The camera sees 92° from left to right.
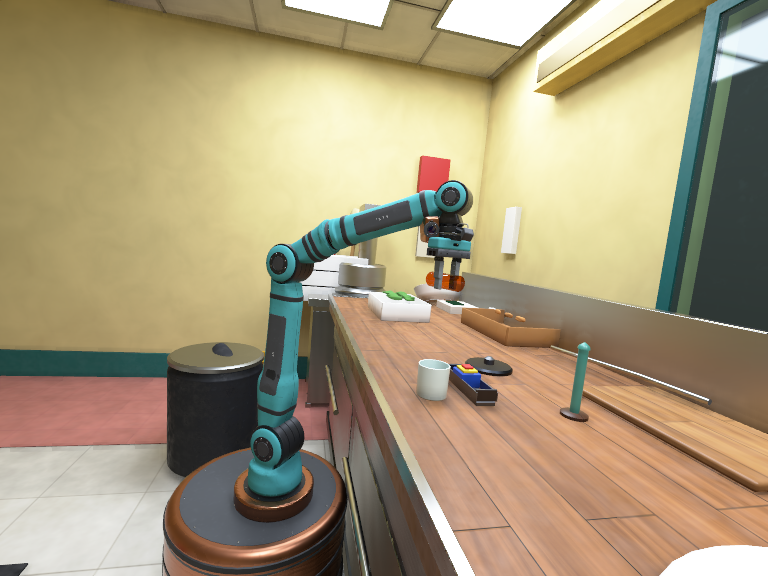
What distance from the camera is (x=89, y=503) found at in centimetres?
174.7

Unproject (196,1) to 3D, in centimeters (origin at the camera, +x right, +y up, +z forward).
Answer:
(-139.6, 213.2, 278.0)

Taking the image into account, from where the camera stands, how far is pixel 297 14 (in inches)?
111.33

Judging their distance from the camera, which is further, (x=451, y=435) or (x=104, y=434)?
(x=104, y=434)

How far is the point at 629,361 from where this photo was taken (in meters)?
1.35

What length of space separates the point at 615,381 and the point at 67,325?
3860 mm

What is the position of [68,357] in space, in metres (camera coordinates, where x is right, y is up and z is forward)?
(-2.611, -0.575, 3.091)

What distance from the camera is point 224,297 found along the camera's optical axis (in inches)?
130.50

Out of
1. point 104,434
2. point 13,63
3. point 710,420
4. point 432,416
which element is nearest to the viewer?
point 432,416

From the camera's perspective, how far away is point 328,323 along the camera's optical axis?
2891mm

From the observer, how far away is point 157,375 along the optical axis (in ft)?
10.67

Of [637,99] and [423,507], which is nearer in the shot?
[423,507]

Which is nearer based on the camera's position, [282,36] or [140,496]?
[140,496]

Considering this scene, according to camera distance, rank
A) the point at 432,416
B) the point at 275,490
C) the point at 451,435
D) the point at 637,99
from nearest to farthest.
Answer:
the point at 451,435
the point at 432,416
the point at 275,490
the point at 637,99

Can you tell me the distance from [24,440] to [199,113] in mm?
2570

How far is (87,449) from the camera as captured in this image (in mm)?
2157

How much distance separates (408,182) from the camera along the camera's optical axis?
3528mm

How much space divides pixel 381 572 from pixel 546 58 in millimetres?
2935

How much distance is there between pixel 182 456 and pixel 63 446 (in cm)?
83.1

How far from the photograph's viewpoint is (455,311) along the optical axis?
95.61 inches

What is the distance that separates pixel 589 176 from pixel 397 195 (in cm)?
169.3

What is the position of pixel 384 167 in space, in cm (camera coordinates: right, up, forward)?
(0.5, 111.7, 346.4)

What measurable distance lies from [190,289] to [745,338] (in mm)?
3478
